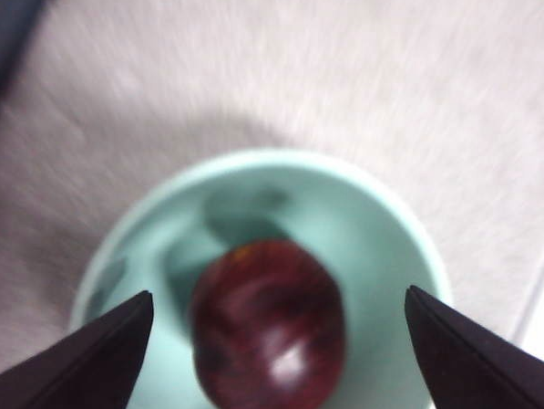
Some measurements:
In this image, which is closer: the point at x=395, y=394 or the point at x=302, y=109?
Answer:
The point at x=395, y=394, I think.
is the point at x=459, y=105 nearer to camera compared to the point at x=407, y=337
Yes or no?
Answer:
no
What's the as-the-crow-flies distance from the point at x=459, y=105 to the point at x=517, y=362?
Answer:
roughly 14.9 cm
Let me know the depth of the point at x=517, y=362.
Answer:
Around 7.9 cm.
How far does the camera sit from the point at x=223, y=389?
Answer:
13.3 cm or so.
What's the depth of the point at x=448, y=237 in this frame?
Answer:
20.1 cm, roughly.
From the point at x=448, y=237, how far is the point at x=407, y=337?
Answer:
Estimated: 6.5 cm.
